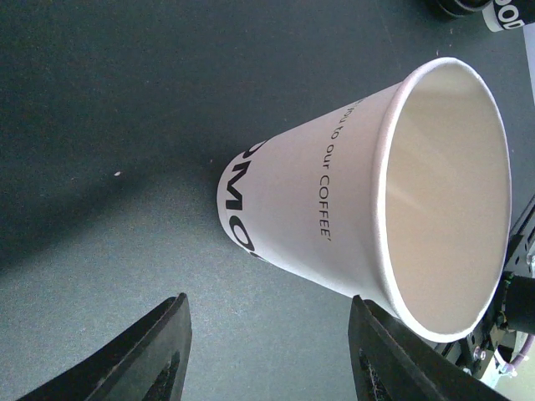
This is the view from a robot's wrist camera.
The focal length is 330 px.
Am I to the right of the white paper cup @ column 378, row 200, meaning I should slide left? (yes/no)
No.
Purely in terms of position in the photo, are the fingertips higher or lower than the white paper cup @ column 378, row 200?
Lower.
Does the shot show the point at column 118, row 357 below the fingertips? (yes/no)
Yes.
